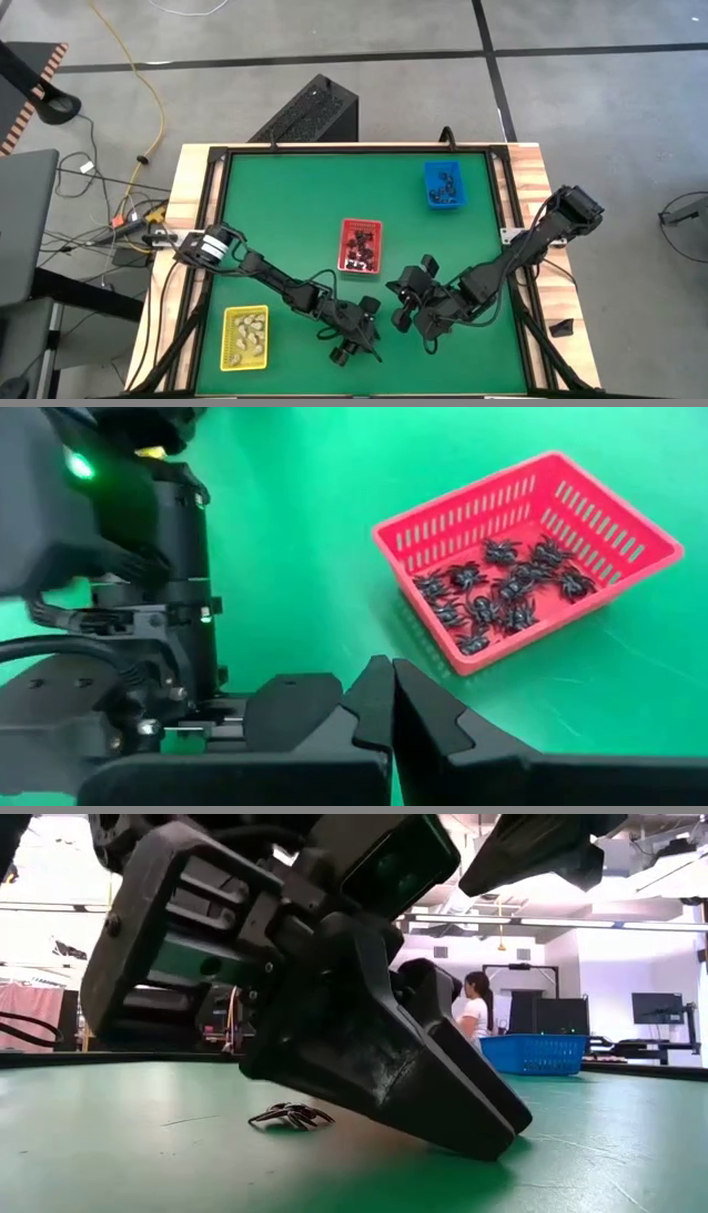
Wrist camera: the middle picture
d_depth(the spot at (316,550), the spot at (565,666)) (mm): 85
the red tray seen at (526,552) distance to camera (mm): 305
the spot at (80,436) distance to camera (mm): 136
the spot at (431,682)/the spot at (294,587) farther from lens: spot at (294,587)
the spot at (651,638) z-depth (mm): 258
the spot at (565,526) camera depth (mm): 294
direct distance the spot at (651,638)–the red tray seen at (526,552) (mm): 102
